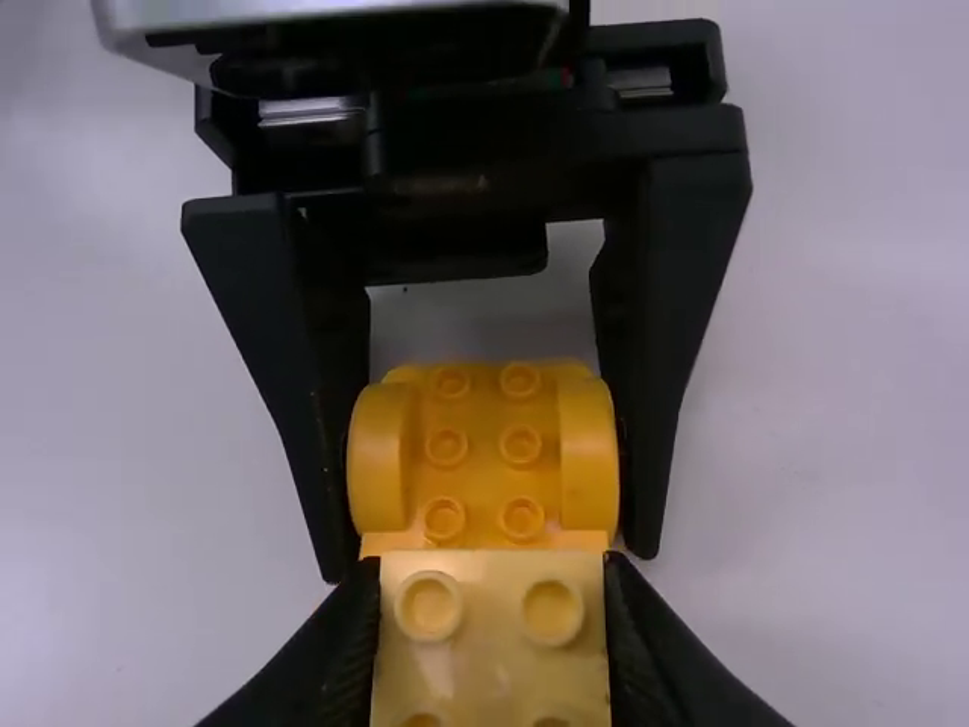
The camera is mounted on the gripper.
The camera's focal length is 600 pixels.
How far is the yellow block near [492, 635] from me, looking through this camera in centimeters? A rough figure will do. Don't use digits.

Nine centimetres.

